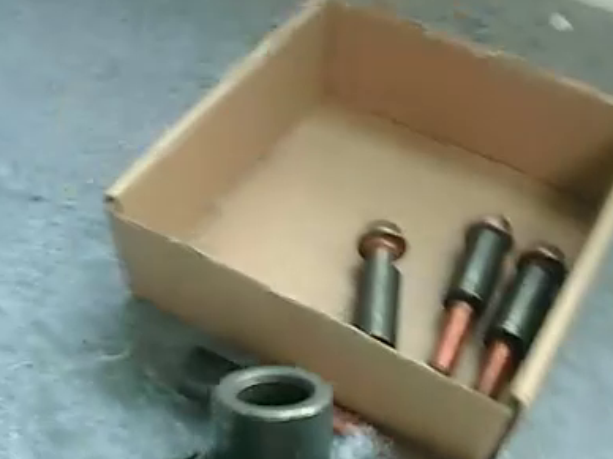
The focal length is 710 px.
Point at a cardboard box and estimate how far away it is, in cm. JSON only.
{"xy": [361, 117], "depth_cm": 34.1}
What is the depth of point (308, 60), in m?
0.318
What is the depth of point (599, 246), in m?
0.233
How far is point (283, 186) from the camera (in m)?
0.313
